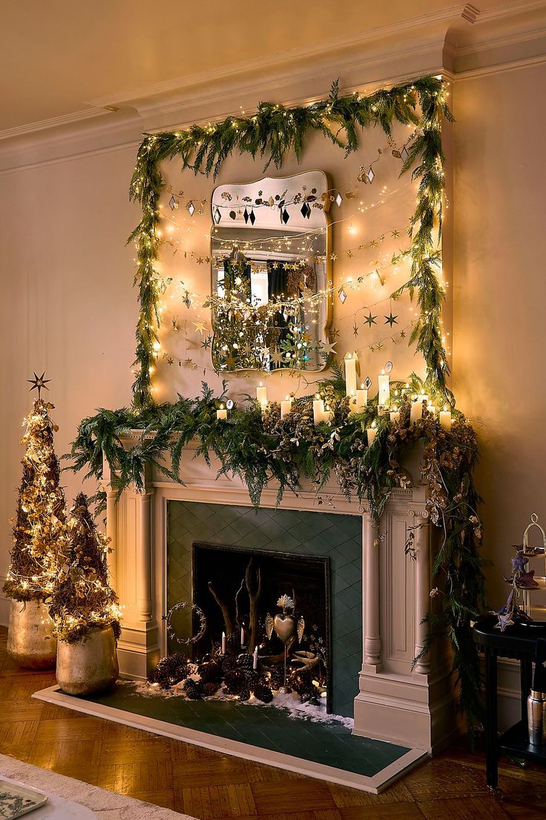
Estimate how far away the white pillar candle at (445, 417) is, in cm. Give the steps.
Edges: (446, 404), (446, 430)
True size ≈ 10.5 cm
Apparent size = 430 - 404 = 26 px
Focal length ≈ 810 px
Distance from the camera = focal length · true size / apparent size = 810 · 10.5 / 26 = 327.1 cm
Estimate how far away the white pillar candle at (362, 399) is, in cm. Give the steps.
Edges: (361, 387), (361, 412)
True size ≈ 10.5 cm
Apparent size = 412 - 387 = 25 px
Distance from the camera = focal length · true size / apparent size = 810 · 10.5 / 25 = 340.2 cm
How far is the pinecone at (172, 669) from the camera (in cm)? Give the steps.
Edges: (150, 682), (187, 657)
True size ≈ 22.2 cm
Apparent size = √((187 - 150)² + (682 - 657)²) = 45 px
Distance from the camera = focal length · true size / apparent size = 810 · 22.2 / 45 = 399.6 cm
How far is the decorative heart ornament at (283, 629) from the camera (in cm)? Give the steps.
Edges: (284, 616), (284, 644)
True size ≈ 13.8 cm
Apparent size = 644 - 616 = 28 px
Distance from the camera = focal length · true size / apparent size = 810 · 13.8 / 28 = 399.2 cm
